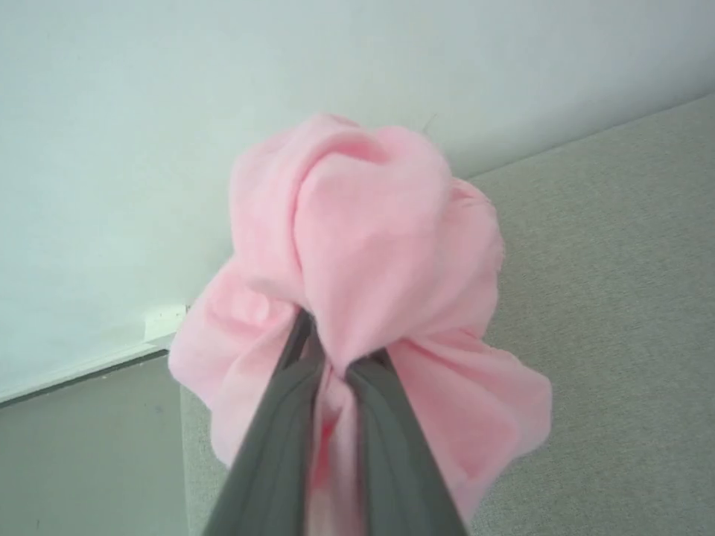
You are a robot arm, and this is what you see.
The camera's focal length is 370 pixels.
In terms of depth, which comes first from the camera: the surface at 623,470 or the surface at 612,273?
=> I'd say the surface at 623,470.
In terms of depth, which comes first from the camera: the surface at 541,61 or the surface at 557,346?
=> I'd say the surface at 557,346.
In terms of depth, which comes first from the camera: the surface at 121,154 or the surface at 698,313?
=> I'd say the surface at 698,313.
is the surface at 638,193 closer than 20 centimetres to the camera
=> no
The surface at 698,313 and the surface at 612,273: distance?
=> 6.4 centimetres or so.
